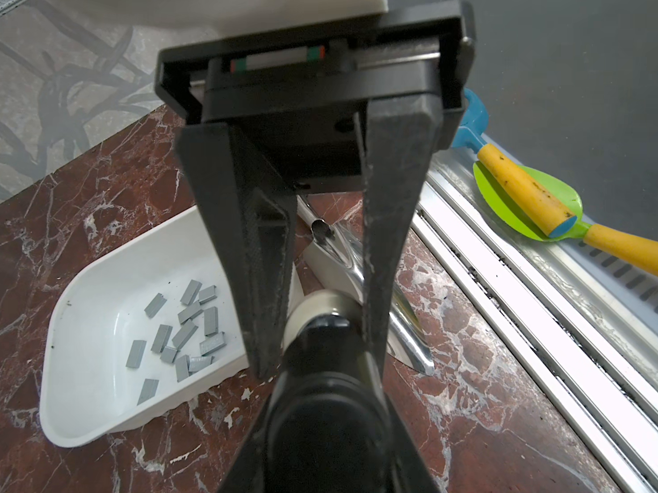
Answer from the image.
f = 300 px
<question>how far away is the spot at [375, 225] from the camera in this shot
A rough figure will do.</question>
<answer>That's 9 cm.</answer>
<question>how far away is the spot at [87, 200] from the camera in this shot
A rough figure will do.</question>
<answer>That's 49 cm.</answer>
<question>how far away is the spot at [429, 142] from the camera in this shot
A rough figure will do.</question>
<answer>That's 8 cm.</answer>
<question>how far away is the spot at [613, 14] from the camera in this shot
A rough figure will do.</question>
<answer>That's 37 cm.</answer>
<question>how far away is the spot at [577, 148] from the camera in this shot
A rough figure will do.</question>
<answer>That's 30 cm.</answer>
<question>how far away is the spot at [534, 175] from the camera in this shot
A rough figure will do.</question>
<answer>That's 29 cm.</answer>
